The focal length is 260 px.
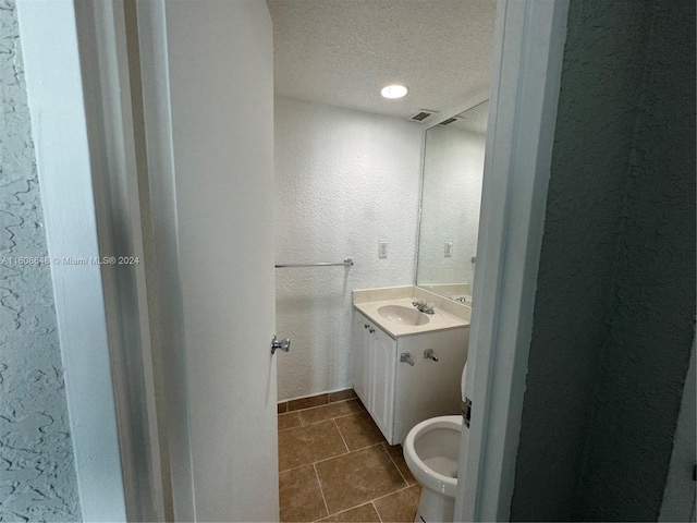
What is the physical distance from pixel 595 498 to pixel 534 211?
2.14 ft

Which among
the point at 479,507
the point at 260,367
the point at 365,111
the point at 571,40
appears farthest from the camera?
the point at 365,111

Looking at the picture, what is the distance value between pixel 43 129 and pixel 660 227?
0.89m

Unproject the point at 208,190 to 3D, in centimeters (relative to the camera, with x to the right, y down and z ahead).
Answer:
(-27, -14, 49)

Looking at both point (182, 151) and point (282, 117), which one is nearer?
point (182, 151)

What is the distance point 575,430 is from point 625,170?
1.81ft

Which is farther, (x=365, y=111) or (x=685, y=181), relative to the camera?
(x=365, y=111)

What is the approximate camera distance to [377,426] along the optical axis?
1.75 meters

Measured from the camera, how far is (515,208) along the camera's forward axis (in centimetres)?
45

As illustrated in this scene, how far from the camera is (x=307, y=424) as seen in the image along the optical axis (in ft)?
5.82

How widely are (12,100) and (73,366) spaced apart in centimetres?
27

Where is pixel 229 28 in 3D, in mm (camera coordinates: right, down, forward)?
(-255, -498, 554)

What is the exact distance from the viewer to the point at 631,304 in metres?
0.50

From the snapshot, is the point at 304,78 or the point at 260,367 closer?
the point at 260,367

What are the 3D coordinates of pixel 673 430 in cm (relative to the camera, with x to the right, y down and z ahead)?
(55, 29, 44)

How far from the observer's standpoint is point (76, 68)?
261mm

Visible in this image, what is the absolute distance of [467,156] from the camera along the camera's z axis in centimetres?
177

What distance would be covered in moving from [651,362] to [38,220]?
0.92 m

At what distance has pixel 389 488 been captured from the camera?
135 cm

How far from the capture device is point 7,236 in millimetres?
261

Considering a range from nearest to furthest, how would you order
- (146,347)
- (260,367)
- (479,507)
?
(146,347) < (479,507) < (260,367)

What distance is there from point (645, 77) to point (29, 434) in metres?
1.06

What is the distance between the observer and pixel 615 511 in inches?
20.7
